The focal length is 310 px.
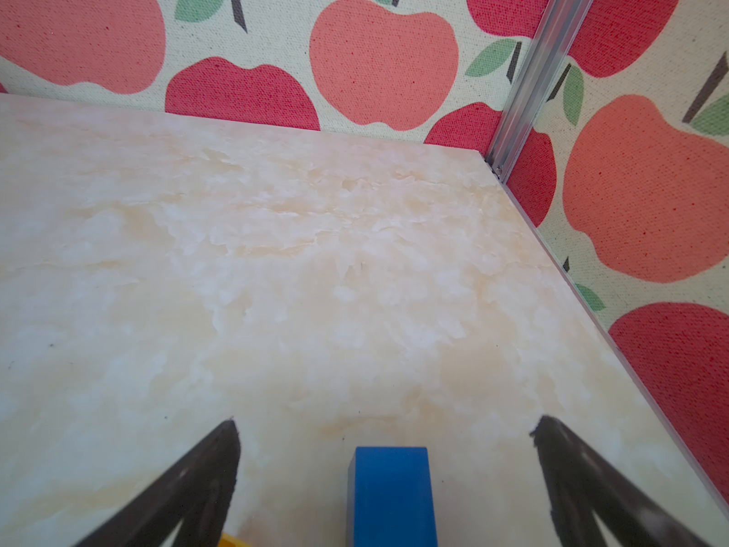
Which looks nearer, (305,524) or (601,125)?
(305,524)

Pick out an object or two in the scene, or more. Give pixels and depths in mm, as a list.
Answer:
- blue brick (391, 497): 124 mm

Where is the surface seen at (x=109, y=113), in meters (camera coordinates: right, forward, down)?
(-0.263, 0.334, -0.156)

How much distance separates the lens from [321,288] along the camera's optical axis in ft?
0.74

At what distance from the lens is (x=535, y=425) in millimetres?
181

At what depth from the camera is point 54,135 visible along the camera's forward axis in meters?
0.29

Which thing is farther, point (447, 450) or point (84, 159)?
point (84, 159)

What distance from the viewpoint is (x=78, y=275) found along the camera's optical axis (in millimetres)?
206

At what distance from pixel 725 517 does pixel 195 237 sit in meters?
0.37

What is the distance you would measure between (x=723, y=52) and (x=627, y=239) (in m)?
0.15

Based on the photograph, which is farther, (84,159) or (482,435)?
(84,159)

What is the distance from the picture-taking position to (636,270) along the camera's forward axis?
0.887ft

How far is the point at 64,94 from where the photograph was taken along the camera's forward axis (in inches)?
14.57

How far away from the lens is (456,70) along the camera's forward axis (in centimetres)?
38.6

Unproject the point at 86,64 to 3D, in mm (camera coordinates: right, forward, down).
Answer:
(-305, 354, -217)

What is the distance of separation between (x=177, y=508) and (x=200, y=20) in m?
0.42

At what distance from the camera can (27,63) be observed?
1.149 feet

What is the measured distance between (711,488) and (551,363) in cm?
14.9
